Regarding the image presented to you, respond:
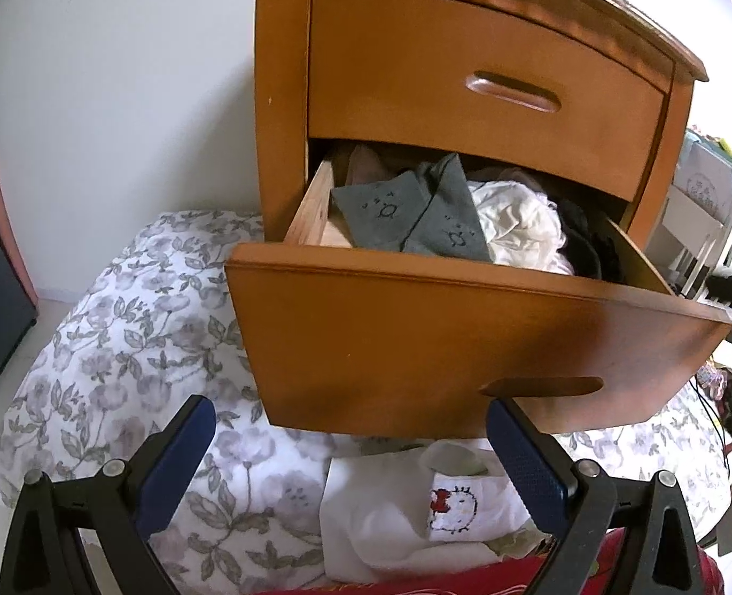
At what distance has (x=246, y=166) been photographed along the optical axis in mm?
664

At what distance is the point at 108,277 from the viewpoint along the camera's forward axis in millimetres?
506

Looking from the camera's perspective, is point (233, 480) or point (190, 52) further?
point (190, 52)

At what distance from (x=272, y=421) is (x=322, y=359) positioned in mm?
90

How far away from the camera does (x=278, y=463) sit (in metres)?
0.311

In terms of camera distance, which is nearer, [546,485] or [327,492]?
[546,485]

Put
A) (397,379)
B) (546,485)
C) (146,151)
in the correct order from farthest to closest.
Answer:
(146,151) → (397,379) → (546,485)

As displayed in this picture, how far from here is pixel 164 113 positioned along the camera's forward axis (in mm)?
567

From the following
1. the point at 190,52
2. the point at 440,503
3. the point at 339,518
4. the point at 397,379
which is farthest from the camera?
the point at 190,52

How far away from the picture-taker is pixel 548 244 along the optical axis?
292 mm

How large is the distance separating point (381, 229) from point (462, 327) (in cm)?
18.2

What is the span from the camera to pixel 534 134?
0.259m

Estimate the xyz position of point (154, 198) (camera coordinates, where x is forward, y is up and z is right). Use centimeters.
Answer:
(71.3, 26.9, -55.9)

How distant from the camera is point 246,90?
0.550 meters

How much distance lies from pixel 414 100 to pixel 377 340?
219 millimetres

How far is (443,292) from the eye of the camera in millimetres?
136

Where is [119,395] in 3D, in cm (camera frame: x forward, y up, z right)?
(33.4, -13.0, -32.8)

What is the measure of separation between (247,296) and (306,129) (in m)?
0.200

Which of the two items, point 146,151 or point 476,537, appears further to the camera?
point 146,151

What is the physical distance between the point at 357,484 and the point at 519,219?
0.304 m

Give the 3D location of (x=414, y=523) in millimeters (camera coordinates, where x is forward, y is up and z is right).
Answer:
(220, -183, 42)

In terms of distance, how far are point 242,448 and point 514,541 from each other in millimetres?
288

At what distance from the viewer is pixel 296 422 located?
21.7 centimetres
